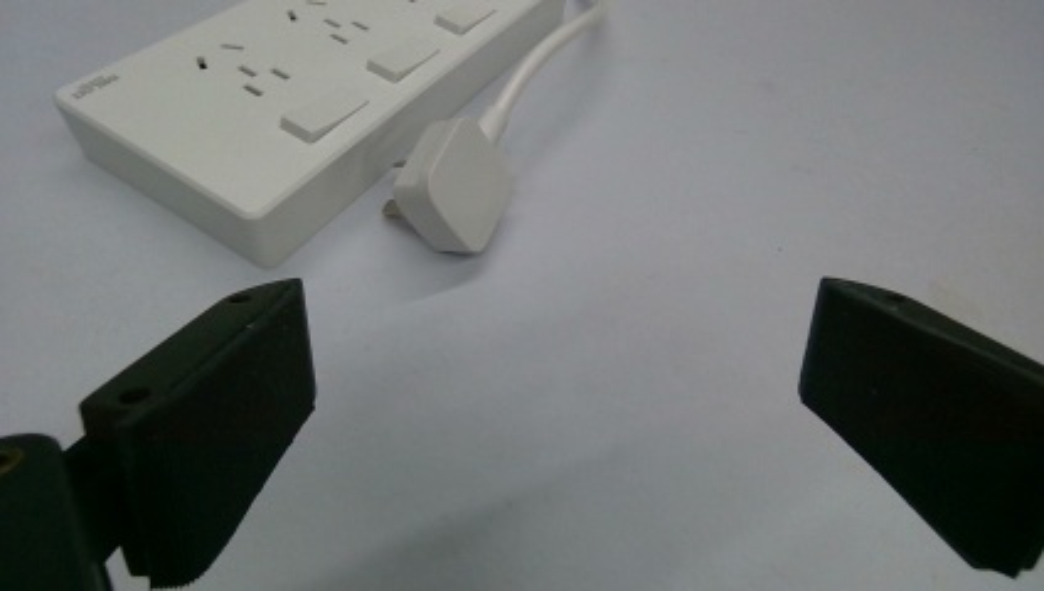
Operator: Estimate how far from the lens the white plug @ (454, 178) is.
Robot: 16.9 cm
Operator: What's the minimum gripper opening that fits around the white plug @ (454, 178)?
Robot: 3.7 cm
